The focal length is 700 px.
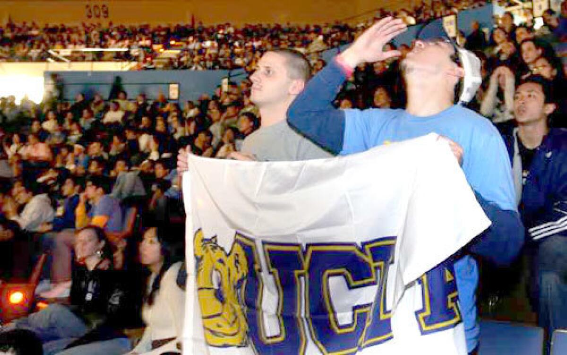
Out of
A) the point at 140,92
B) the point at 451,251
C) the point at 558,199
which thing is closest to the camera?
the point at 451,251

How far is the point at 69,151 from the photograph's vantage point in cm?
1168

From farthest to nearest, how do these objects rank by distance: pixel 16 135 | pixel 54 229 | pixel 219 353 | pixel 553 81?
pixel 16 135
pixel 54 229
pixel 553 81
pixel 219 353

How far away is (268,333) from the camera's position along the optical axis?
6.84 feet

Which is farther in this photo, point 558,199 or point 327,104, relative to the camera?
point 558,199

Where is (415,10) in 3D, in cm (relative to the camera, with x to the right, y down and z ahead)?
(339, -430, 1805)

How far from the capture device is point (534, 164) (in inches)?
145

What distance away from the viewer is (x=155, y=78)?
663 inches

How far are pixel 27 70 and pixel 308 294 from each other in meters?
18.6

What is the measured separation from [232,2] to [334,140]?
81.6 ft

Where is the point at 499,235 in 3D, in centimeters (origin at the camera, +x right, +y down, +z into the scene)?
(59, 16, 193)

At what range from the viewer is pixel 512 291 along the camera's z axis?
400 centimetres

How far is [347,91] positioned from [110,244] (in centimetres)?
513

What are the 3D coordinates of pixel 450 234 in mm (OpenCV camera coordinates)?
(441, 151, 1854)

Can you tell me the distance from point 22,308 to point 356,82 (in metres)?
5.56

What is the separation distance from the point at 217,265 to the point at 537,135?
7.58 ft

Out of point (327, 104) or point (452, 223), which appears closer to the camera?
point (452, 223)

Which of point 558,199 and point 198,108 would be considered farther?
point 198,108

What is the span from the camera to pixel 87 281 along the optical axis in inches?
180

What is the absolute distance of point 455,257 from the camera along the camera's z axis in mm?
2025

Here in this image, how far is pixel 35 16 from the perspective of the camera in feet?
85.9

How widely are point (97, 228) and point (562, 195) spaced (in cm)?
303

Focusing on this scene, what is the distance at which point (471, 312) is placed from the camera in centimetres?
212
